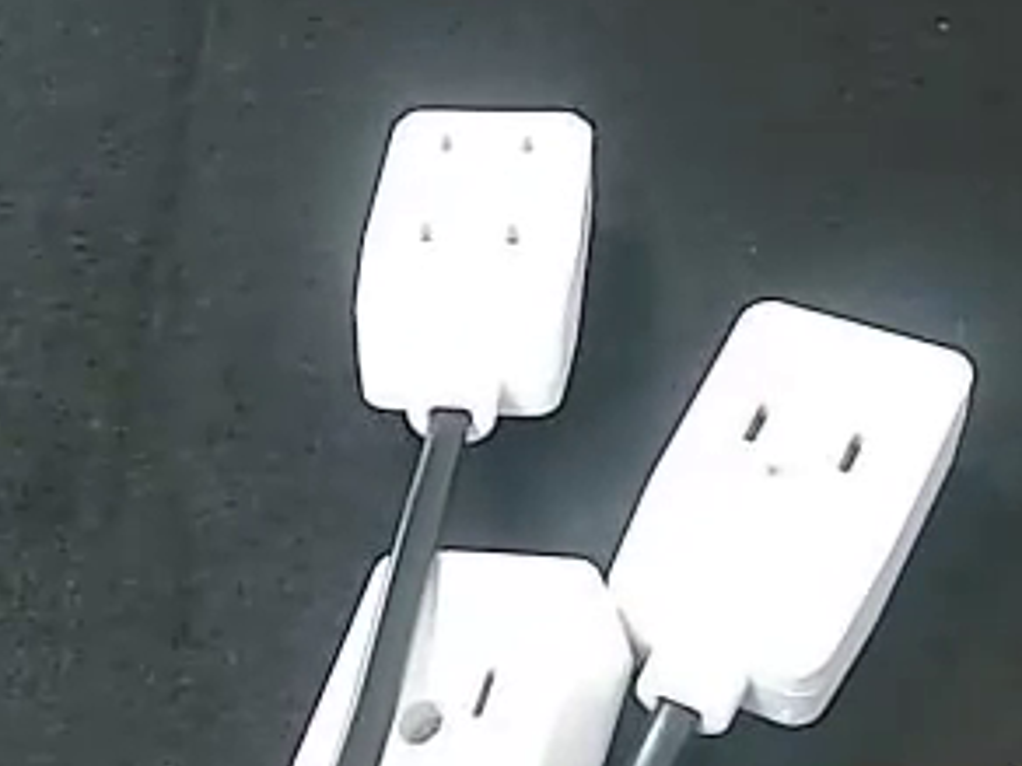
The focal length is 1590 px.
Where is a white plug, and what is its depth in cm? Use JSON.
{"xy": [803, 466], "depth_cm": 18.9}
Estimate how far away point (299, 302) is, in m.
0.237
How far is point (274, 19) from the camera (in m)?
0.270
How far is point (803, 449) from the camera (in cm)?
19.0
